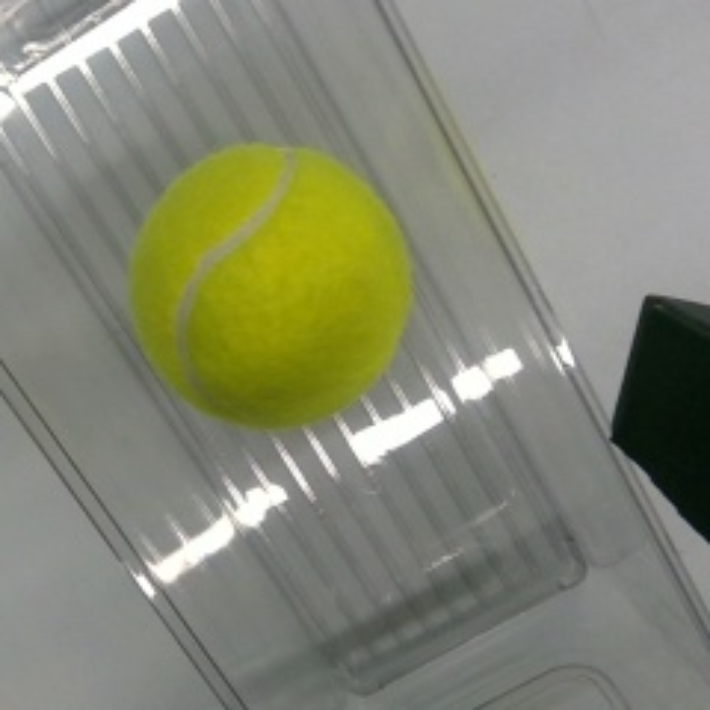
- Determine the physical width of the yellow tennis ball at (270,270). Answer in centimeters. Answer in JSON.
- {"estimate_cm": 6.1}
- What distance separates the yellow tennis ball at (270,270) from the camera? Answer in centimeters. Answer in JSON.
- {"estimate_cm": 12.6}
